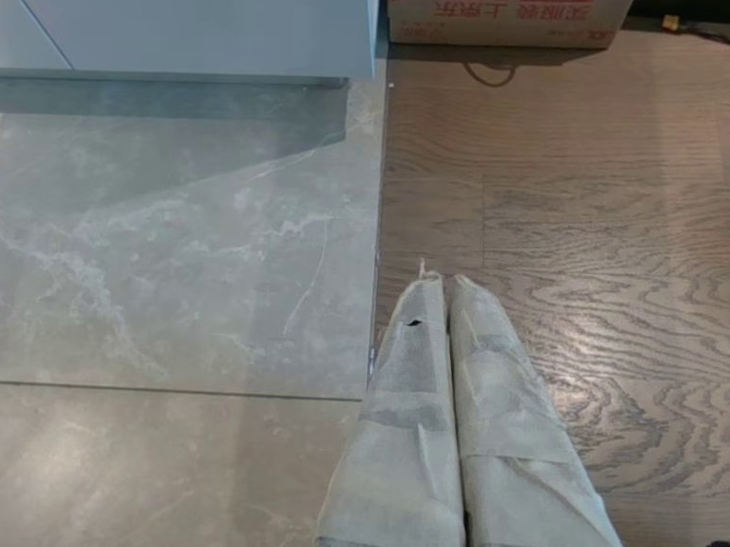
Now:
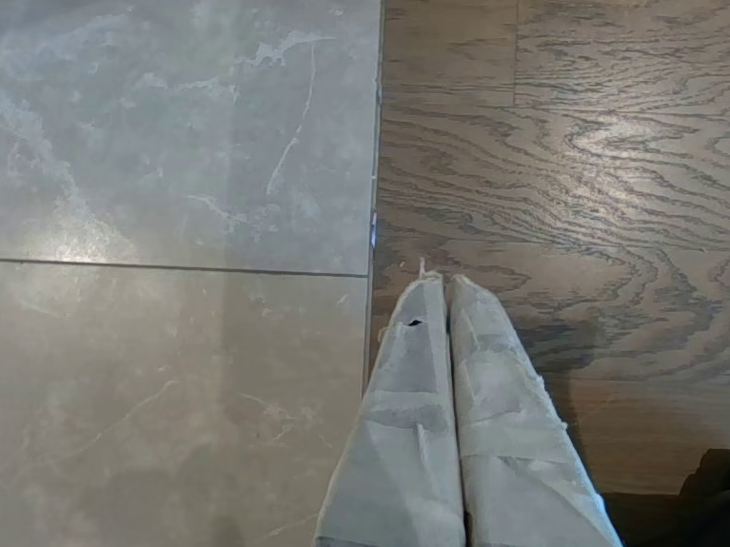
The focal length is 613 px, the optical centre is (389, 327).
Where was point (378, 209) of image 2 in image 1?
[375, 345]
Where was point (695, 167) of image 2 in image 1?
[631, 314]
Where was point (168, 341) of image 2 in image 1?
[189, 455]
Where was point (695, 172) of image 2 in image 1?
[631, 317]
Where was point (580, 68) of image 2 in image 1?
[533, 240]
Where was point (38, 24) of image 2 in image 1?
[113, 205]
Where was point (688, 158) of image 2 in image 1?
[625, 306]
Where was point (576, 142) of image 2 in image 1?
[534, 294]
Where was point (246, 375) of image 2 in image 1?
[255, 487]
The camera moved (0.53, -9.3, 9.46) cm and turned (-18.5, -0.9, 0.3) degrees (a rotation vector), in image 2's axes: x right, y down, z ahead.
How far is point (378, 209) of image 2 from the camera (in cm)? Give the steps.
In image 1: (375, 345)
Lens distortion: small
With the camera's turn undone = (375, 345) rotated by (18.5, 0.9, -0.3) degrees = (384, 142)
Parallax in y = 142 − 209 = -67 px
Pixels from centre = 142 − 327 = -185 px
Depth = (focal length × move down − pixels from centre × move ahead) ÷ parallax = (613 × (-9.3) − (-185) × 9.46) ÷ (-67) = (-5700.9 − (-1750.1)) ÷ (-67) = -3950.8 ÷ (-67) = 59.0 cm
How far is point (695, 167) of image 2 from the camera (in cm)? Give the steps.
In image 1: (631, 314)
Lens distortion: small
With the camera's turn undone = (631, 314) rotated by (18.5, 0.9, -0.3) degrees = (657, 105)
Parallax in y = 105 − 167 = -62 px
Pixels from centre = 105 − 327 = -222 px
Depth = (focal length × move down − pixels from centre × move ahead) ÷ parallax = (613 × (-9.3) − (-222) × 9.46) ÷ (-62) = (-5700.9 − (-2100.12)) ÷ (-62) = -3600.78 ÷ (-62) = 58.1 cm
